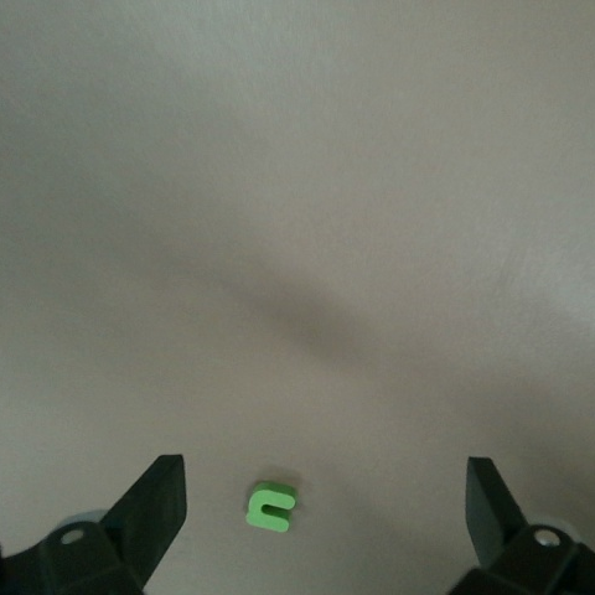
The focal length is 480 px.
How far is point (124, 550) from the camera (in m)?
0.112
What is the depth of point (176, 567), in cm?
27.1
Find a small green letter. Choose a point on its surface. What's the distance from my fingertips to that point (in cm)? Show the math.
Where the fingertips would meet: pixel (325, 484), depth ≈ 16.4 cm
Small green letter: pixel (273, 498), depth ≈ 25.5 cm
Ahead = object depth - fingertip depth = 25.5 - 16.4 = 9.1 cm
Right of the fingertips ≈ -3.4 cm
Down from the fingertips ≈ 4.2 cm
Straight-line distance = √(ahead² + right² + down²) = √(9.1² + (-3.4)² + 4.2²) = 10.6 cm
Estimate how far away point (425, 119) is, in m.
0.230
